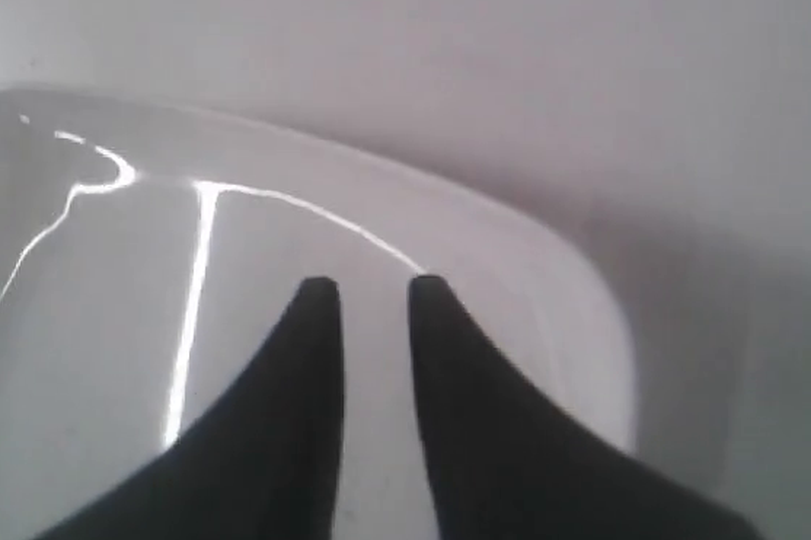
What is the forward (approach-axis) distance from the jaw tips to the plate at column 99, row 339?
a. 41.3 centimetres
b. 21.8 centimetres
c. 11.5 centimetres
c
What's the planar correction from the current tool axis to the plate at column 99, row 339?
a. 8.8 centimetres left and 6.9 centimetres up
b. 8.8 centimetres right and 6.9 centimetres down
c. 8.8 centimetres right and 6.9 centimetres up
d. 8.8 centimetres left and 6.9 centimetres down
d
